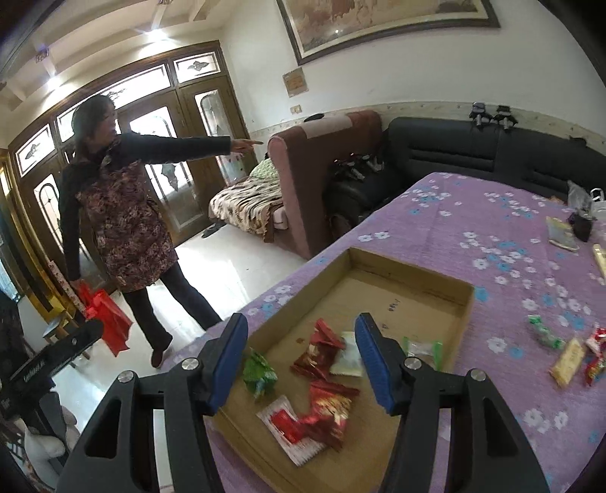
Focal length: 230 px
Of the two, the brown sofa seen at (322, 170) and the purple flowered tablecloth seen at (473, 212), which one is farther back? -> the brown sofa
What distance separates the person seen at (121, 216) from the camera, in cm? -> 67.8 cm
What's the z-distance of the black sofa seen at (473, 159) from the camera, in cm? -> 103.4 cm
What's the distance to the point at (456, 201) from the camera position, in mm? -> 467 mm
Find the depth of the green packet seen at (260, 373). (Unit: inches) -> 8.8 in
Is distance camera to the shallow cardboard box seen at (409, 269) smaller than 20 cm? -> nope
